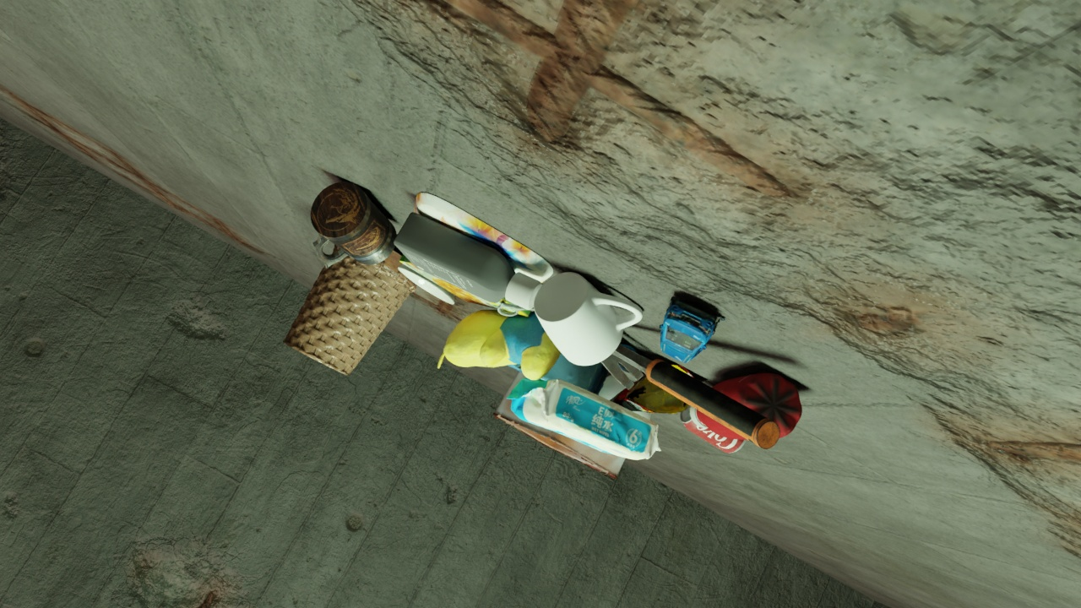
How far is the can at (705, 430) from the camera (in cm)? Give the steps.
Edges: (680, 413), (739, 449)
Real span parallel to the image plane ≈ 10.4 cm
Span in the image = √((739 - 680)² + (449 - 413)²) = 69 px
Focal length ≈ 770 px
Depth = focal length · real span / span in the image = 770 · 10.4 / 69 = 116.1 cm
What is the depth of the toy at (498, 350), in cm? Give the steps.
Edges: (446, 340), (559, 355)
Real span parallel to the image plane ≈ 16.4 cm
Span in the image = √((559 - 446)² + (355 - 340)²) = 114 px
Depth = focal length · real span / span in the image = 770 · 16.4 / 114 = 110.8 cm
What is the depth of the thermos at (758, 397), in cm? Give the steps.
Edges: (697, 413), (801, 414)
Real span parallel to the image plane ≈ 12.6 cm
Span in the image = √((801 - 697)² + (414 - 413)²) = 104 px
Depth = focal length · real span / span in the image = 770 · 12.6 / 104 = 93.3 cm
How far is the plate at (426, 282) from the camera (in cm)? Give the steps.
Edges: (400, 265), (453, 305)
Real span parallel to the image plane ≈ 10.4 cm
Span in the image = √((453 - 400)² + (305 - 265)²) = 66 px
Depth = focal length · real span / span in the image = 770 · 10.4 / 66 = 121.3 cm
